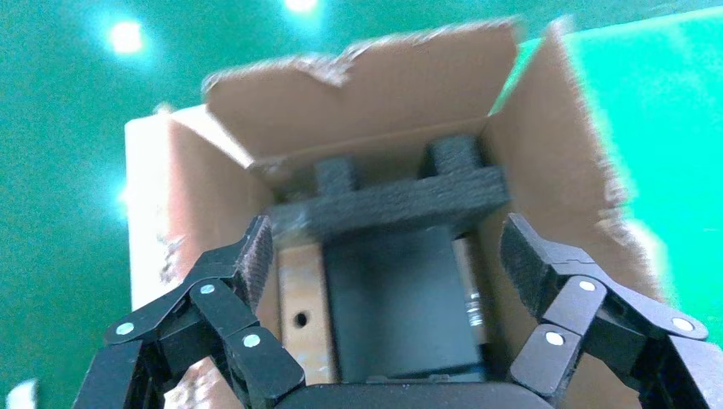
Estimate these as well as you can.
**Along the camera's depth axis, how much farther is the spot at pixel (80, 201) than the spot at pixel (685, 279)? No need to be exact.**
8 cm.

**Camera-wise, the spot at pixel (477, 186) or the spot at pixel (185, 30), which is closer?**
The spot at pixel (477, 186).

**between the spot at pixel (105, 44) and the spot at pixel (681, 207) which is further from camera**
The spot at pixel (105, 44).

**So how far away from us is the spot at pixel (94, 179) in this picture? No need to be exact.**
49 cm.

